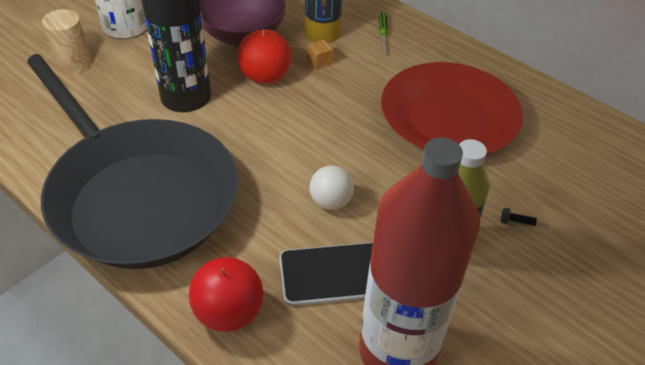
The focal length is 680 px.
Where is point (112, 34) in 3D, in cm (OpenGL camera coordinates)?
(-34.1, 24.0, -111.0)

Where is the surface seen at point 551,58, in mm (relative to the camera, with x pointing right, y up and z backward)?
(848, 459, -2536)

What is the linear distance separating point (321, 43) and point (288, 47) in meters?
0.073

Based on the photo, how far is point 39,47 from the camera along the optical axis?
109.9 cm

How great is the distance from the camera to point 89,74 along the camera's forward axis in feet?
3.469

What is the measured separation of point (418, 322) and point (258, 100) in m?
0.505

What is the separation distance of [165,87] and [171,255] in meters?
0.300

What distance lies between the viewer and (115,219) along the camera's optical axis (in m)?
0.863

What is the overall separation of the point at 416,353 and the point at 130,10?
719mm

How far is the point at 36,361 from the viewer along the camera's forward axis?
1.664 meters

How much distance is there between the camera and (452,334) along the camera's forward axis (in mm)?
773

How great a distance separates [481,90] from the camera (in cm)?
104.4

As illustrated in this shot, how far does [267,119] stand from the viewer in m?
1.001

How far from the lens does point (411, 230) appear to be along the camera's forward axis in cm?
55.4

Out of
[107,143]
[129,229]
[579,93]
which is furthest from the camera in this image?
[579,93]

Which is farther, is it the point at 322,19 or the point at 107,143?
the point at 322,19

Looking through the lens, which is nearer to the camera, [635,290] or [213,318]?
[213,318]
